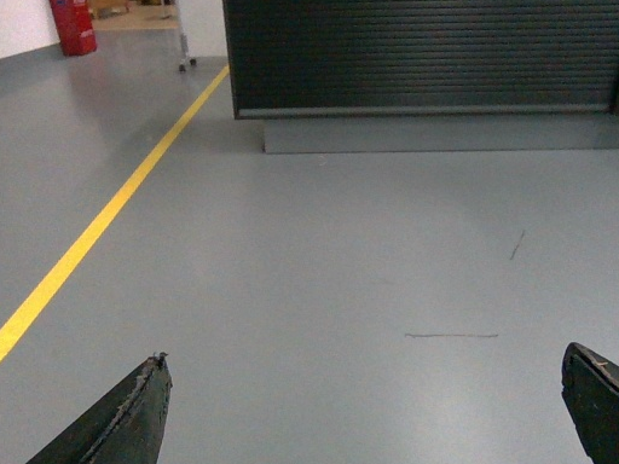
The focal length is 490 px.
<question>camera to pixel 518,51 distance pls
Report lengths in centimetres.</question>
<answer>156.9 cm.</answer>
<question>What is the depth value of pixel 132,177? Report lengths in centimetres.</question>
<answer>165.2 cm.</answer>
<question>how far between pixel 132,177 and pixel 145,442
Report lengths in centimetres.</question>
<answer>167.9 cm.</answer>
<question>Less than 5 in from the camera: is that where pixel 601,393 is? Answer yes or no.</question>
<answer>Yes.</answer>
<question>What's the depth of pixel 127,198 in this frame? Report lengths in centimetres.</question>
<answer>149.0 cm.</answer>
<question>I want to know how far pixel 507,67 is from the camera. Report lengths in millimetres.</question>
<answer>1591 mm.</answer>
